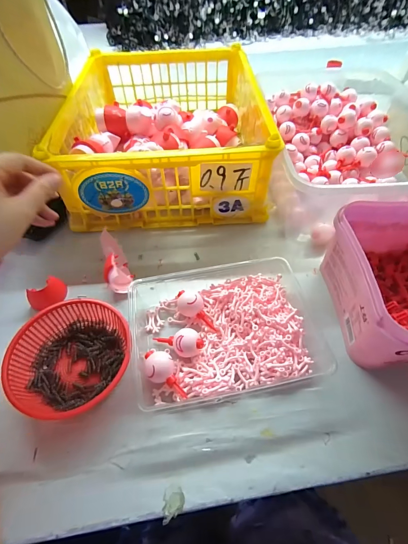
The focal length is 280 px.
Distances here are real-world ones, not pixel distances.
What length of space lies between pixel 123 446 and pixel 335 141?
25.25 inches

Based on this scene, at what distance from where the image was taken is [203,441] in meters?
0.305

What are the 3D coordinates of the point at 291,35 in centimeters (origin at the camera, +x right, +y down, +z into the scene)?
(35.7, -96.6, 114.1)

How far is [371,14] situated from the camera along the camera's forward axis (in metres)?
1.127

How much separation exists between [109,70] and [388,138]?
0.637 meters

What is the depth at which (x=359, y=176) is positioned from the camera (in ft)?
1.738

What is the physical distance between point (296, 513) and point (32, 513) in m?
0.375

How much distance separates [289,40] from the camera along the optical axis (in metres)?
1.123

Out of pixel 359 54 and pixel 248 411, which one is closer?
pixel 248 411

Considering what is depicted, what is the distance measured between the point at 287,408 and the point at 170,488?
0.487 feet

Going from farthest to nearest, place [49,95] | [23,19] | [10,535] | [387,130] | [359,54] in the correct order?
[359,54] > [387,130] > [49,95] > [23,19] > [10,535]

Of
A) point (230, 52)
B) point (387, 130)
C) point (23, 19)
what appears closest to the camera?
point (23, 19)

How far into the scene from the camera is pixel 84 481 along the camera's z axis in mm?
285

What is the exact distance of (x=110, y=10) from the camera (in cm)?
120.2

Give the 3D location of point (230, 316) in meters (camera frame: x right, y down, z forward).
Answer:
(0.035, 0.060, 0.374)

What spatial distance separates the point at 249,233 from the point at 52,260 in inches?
14.04

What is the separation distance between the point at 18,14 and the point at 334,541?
0.854 meters

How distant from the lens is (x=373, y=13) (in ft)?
3.702

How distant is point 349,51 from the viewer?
3.781 feet

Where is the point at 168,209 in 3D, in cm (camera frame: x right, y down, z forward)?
(-6.0, -10.7, 47.9)

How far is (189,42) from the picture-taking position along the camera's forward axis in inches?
42.71

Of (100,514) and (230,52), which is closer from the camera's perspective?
(100,514)

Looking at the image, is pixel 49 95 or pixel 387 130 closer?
pixel 49 95
